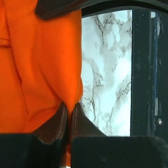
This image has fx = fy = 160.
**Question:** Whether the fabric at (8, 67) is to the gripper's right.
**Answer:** No

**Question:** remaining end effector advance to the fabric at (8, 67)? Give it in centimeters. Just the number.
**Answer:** 4.0

